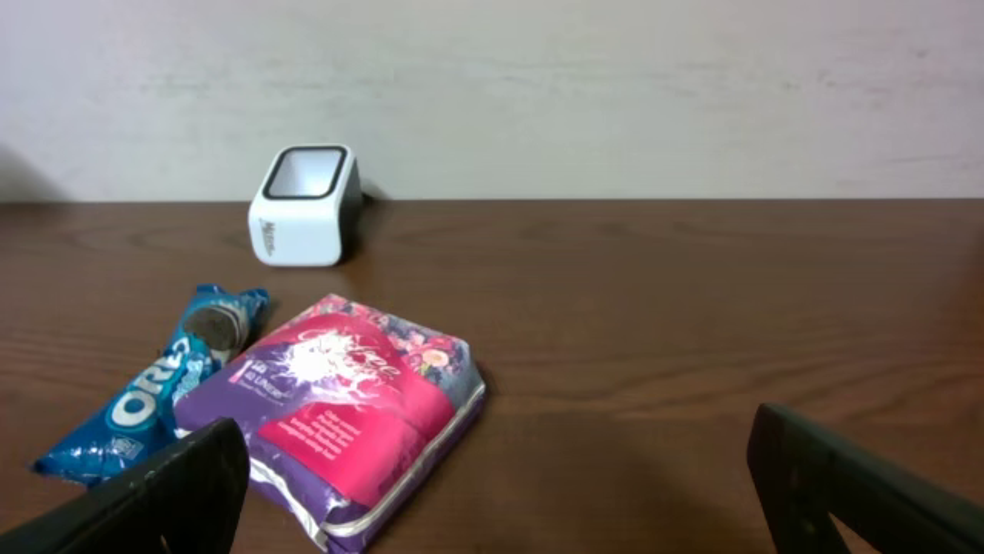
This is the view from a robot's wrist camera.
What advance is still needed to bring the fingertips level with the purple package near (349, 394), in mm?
I'd say 134 millimeters.
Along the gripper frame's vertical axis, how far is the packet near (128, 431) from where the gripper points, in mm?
The up/down move of the end effector in its own frame that lines it up with the packet near (128, 431) is 123 millimeters down.
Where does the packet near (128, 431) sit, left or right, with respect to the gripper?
I'm going with left.
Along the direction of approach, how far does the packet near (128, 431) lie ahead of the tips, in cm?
14.1 centimeters in the pointing direction.
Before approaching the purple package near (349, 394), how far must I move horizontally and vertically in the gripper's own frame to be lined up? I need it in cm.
Shift 7.1 centimeters to the left and 9.1 centimeters down.
